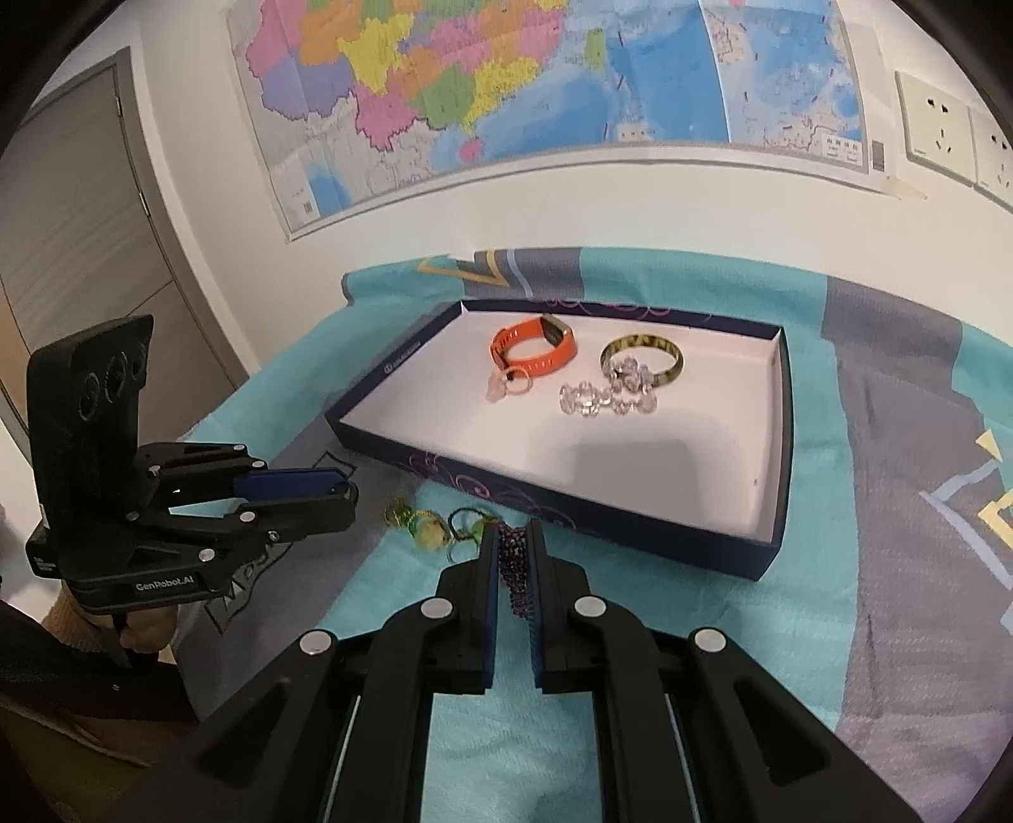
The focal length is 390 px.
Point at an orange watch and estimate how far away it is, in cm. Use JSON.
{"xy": [546, 326], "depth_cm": 31.1}
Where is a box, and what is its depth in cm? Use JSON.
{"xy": [687, 481], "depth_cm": 19.1}
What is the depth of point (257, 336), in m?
1.079
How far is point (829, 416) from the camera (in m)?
0.190
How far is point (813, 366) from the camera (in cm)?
22.1
